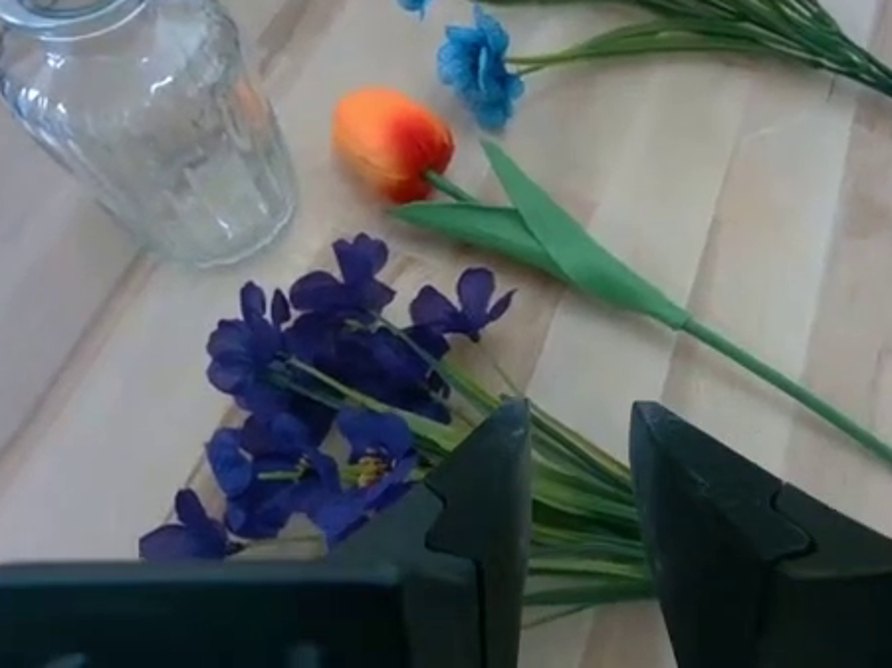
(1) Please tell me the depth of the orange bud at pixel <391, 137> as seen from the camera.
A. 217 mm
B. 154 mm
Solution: A
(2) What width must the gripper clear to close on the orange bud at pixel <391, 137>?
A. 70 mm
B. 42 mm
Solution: B
